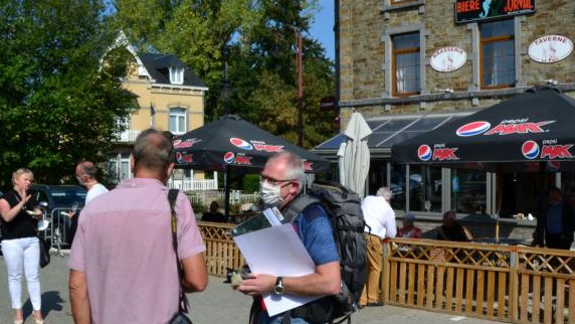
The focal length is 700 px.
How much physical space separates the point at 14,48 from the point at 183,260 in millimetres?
25412

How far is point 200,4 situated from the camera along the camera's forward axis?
5192 centimetres

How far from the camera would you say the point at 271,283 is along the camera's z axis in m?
3.57

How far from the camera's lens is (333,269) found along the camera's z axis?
11.7ft

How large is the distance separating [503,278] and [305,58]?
162 feet

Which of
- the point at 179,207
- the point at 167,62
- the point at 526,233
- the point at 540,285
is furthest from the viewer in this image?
the point at 167,62

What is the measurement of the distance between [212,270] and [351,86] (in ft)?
33.9

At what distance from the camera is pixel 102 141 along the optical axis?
29007 millimetres

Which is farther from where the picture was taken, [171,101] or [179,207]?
[171,101]

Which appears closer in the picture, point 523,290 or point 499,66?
point 523,290

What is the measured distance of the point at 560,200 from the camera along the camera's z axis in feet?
35.5

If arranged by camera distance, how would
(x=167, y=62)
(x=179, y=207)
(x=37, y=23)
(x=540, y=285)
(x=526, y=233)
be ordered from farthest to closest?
(x=167, y=62), (x=37, y=23), (x=526, y=233), (x=540, y=285), (x=179, y=207)

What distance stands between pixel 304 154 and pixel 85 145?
16.4 metres

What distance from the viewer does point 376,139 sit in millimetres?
19654

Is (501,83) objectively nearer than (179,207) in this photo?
No

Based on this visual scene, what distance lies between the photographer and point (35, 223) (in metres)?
8.01

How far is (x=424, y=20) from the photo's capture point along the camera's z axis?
65.2 feet

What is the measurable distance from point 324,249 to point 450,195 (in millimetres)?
16015

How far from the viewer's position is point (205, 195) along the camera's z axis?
43.0 m

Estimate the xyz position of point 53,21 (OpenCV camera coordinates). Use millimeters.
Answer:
(-9032, -5421, 26926)

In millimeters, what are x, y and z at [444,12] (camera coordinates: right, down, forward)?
(4303, -4088, 19518)

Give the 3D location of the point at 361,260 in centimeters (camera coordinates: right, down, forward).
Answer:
(40, 53, 382)

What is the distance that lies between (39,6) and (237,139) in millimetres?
17444
